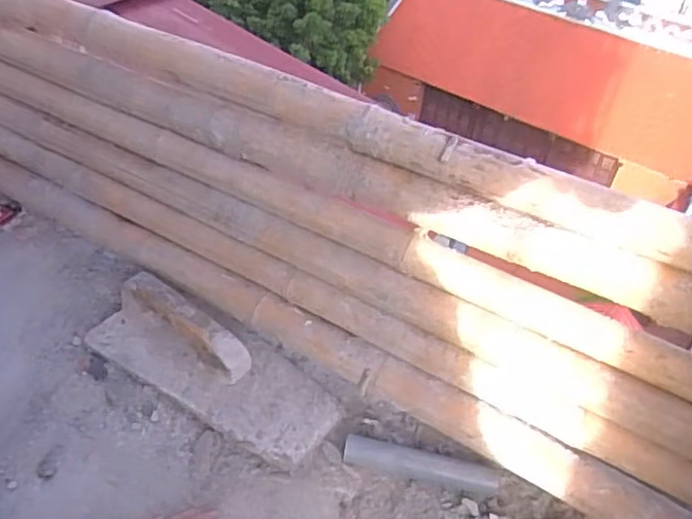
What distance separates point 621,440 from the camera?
0.525 meters

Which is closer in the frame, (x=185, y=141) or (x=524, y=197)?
(x=524, y=197)

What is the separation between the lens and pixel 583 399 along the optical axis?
1.755ft

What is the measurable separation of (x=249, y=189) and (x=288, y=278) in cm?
10.0

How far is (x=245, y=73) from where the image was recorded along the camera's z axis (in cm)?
60.3

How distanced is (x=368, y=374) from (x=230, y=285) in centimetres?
18.0

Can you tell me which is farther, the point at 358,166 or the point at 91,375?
the point at 91,375

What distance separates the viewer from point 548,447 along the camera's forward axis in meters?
0.556

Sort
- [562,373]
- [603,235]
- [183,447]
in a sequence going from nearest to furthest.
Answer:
1. [603,235]
2. [562,373]
3. [183,447]

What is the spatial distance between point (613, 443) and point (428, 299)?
7.83 inches

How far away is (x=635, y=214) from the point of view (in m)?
0.475

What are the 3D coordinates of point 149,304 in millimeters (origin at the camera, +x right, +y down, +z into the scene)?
(-208, 48, 656)

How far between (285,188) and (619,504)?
0.413 m

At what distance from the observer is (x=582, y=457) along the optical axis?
0.547 m

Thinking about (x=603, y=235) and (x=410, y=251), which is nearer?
(x=603, y=235)

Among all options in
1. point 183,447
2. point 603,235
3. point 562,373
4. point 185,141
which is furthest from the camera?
point 185,141

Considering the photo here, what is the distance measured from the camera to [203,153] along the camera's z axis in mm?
648

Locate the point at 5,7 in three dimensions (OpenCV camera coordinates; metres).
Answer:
(-0.393, -0.291, 0.715)

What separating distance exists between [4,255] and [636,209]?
714 mm

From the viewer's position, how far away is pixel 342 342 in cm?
62.5

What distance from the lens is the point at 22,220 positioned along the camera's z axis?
32.02 inches

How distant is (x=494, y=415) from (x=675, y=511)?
6.42 inches

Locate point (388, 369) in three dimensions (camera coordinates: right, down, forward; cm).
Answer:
(4.2, 10.8, 60.9)
